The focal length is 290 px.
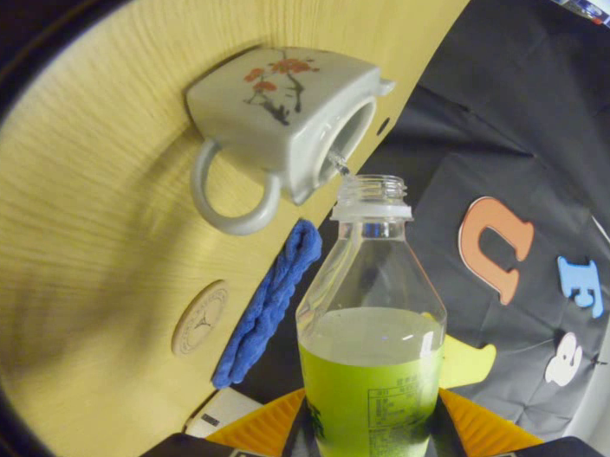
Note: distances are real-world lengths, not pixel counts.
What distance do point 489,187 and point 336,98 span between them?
942mm

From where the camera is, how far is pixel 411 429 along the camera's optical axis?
0.260 feet

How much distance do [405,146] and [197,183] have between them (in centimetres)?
82.2

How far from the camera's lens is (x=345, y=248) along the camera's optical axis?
0.11 meters

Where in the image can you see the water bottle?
(372, 365)

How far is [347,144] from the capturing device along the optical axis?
11.4 cm

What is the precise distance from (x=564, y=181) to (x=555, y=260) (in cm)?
42.1

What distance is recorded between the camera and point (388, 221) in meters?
0.10

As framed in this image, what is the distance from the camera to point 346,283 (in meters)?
0.10

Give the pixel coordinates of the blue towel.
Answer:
[267, 305]

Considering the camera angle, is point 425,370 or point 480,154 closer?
point 425,370

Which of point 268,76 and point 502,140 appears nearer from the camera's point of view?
point 268,76

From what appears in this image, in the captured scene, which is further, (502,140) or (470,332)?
(502,140)

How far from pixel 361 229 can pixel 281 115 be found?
59 mm

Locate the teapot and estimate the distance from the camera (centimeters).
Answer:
[280, 127], 7.3 centimeters

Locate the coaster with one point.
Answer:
(200, 318)

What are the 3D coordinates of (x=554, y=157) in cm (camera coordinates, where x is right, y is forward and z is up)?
(94.3, 74.7, 38.5)

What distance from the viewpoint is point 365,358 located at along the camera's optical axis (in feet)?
0.27

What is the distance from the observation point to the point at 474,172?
797 mm

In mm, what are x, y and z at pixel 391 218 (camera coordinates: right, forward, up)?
(33, 106, 5)

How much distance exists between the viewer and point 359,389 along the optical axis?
82 millimetres
